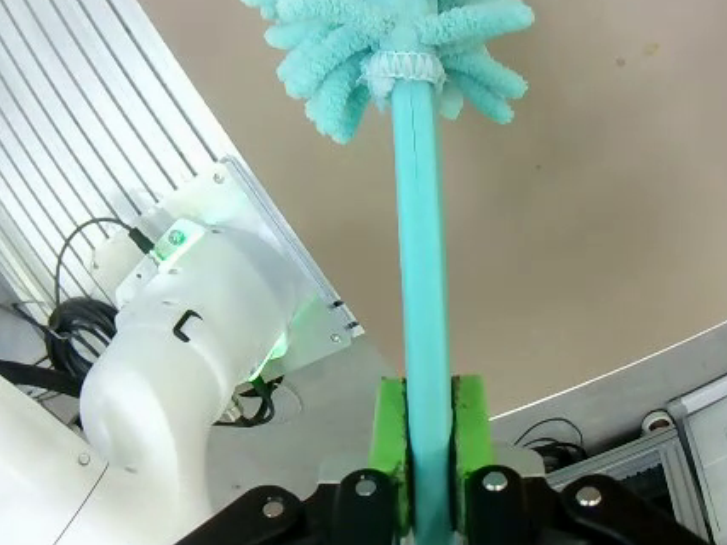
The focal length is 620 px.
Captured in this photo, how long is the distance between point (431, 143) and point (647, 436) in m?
1.601

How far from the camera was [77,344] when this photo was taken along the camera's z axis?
2.438ft

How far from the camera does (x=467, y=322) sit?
1.539 feet

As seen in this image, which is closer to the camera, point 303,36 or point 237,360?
point 303,36

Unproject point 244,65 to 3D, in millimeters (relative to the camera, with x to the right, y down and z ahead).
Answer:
(-84, -143, 406)

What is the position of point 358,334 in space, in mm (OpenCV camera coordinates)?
(-6, 68, 672)

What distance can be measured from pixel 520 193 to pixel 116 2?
1.421 feet

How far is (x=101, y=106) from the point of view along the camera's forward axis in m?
0.594

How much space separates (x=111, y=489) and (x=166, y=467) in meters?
0.052

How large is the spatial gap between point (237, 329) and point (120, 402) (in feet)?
0.471

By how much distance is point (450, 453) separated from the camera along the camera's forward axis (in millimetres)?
124

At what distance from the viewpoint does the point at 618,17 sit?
0.342 meters

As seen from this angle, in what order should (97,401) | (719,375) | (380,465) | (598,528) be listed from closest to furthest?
(598,528)
(380,465)
(97,401)
(719,375)

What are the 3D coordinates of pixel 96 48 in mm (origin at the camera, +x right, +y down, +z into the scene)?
(-279, -227, 564)

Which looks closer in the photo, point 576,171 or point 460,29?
point 460,29

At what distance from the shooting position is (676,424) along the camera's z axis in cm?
145.9

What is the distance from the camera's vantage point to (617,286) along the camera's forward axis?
0.431 meters

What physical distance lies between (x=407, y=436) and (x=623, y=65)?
327mm

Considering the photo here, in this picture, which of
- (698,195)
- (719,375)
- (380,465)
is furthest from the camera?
(719,375)

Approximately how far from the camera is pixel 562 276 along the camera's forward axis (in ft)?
1.431

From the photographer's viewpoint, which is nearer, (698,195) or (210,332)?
(698,195)

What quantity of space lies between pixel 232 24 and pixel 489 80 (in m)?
0.310

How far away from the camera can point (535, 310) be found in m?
0.454
